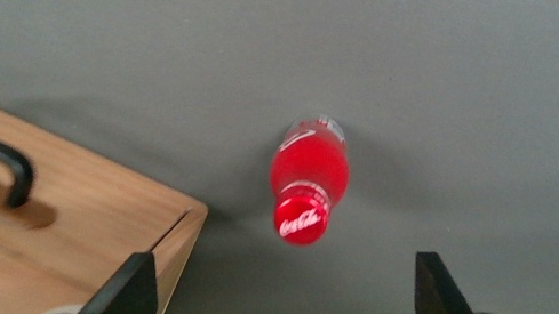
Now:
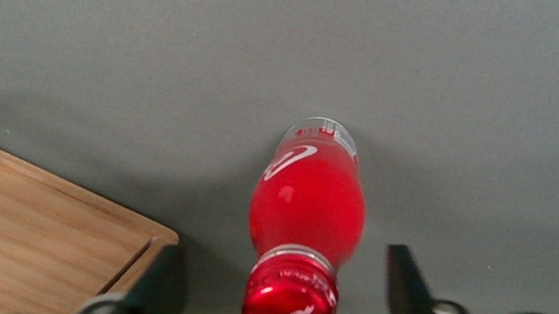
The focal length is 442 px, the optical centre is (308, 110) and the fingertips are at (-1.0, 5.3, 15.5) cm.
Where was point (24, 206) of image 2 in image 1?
[96, 179]
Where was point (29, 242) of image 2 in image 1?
[106, 203]
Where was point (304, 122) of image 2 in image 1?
[305, 117]
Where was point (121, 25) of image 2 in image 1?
[164, 45]
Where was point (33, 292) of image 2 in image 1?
[117, 234]
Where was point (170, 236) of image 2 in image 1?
[201, 207]
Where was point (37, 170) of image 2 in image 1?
[99, 157]
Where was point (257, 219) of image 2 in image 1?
[276, 174]
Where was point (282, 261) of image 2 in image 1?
[296, 186]
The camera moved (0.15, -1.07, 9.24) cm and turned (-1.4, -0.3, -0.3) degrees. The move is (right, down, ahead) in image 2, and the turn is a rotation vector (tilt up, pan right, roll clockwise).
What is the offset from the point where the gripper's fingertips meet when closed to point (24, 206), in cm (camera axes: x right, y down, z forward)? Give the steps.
In image 1: (96, 179)
Lens distortion: small
With the camera's turn undone = (96, 179) rotated by (1.4, 0.3, 0.3) degrees = (99, 167)
Disparity in x = 99 − 24 = 75 px
Pixels from centre = 99 − 308 = -209 px
Depth = (focal length × move right − pixels from centre × move ahead) ÷ disparity = (442 × 0.15 − (-209) × 9.24) ÷ 75 = (66.3 − (-1931.16)) ÷ 75 = 1997.46 ÷ 75 = 26.6 cm
Right of the camera ≈ -17.2 cm
Down from the camera ≈ 5.9 cm
From the fingertips = (right, down, depth) − fingertips = (-17.2, 5.9, 26.6) − (-1.0, 5.3, 15.5) = (-16.2, 0.6, 11.1) cm
Would closing now pinch that exact spot? no
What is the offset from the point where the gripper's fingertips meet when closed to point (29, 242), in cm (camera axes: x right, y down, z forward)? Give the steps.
In image 1: (106, 203)
Lens distortion: small
With the camera's turn undone = (106, 203) rotated by (1.4, 0.3, 0.3) degrees = (109, 191)
Disparity in x = 109 − 29 = 80 px
Pixels from centre = 109 − 308 = -199 px
Depth = (focal length × move right − pixels from centre × move ahead) ÷ disparity = (442 × 0.15 − (-199) × 9.24) ÷ 80 = (66.3 − (-1838.76)) ÷ 80 = 1905.06 ÷ 80 = 23.8 cm
Right of the camera ≈ -15.2 cm
Down from the camera ≈ 7.3 cm
From the fingertips = (right, down, depth) − fingertips = (-15.2, 7.3, 23.8) − (-1.0, 5.3, 15.5) = (-14.2, 2.0, 8.3) cm
Would closing now pinch that exact spot? no
